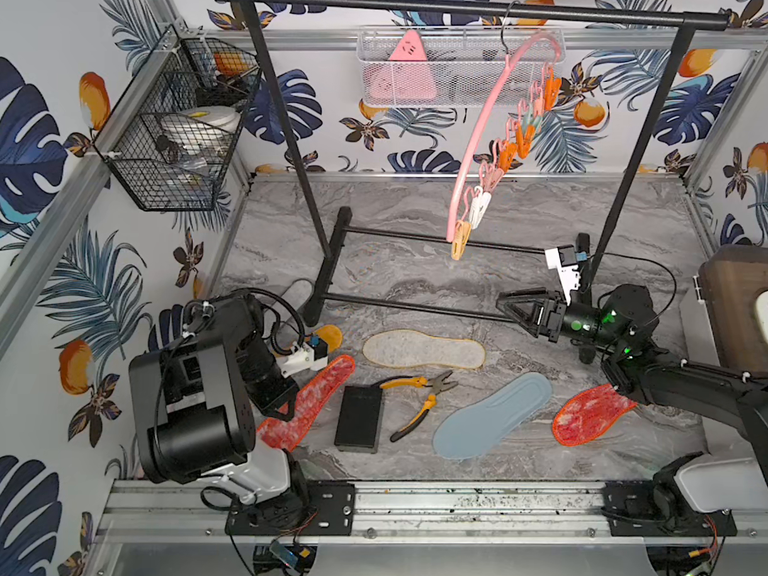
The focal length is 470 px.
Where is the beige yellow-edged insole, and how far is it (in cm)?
(393, 349), 93.0 cm
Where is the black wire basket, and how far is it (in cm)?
(167, 136), 85.5 cm
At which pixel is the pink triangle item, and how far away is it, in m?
(402, 77), 0.897 m
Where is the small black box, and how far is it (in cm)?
(357, 429), 80.8 cm
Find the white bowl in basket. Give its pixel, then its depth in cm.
(204, 130), 81.3 cm
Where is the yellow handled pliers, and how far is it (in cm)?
(439, 383), 88.4 cm
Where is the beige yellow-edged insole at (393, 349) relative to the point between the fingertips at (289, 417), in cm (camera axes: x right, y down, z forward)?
17.6, -9.9, 9.0
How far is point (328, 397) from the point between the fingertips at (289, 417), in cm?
7.5
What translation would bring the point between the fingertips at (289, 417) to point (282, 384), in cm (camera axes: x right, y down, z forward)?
1.1, -8.0, -6.4
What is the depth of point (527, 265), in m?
1.07
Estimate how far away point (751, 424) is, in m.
0.47
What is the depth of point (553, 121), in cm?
115.0
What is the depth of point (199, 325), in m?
0.56
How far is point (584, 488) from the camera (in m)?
0.79
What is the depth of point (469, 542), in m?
0.73
